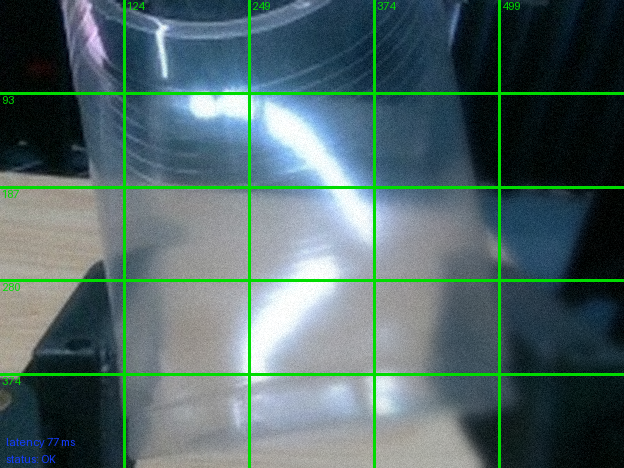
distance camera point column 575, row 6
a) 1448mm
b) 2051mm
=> b
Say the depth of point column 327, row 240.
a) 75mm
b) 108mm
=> a
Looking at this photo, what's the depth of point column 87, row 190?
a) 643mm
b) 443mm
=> b
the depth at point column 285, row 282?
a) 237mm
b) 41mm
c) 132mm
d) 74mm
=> d
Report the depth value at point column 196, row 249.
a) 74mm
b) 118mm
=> a
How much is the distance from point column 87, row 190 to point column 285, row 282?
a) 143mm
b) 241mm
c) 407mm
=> c
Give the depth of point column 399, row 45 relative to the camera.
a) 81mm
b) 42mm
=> a
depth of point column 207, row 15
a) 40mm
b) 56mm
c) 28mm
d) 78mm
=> d
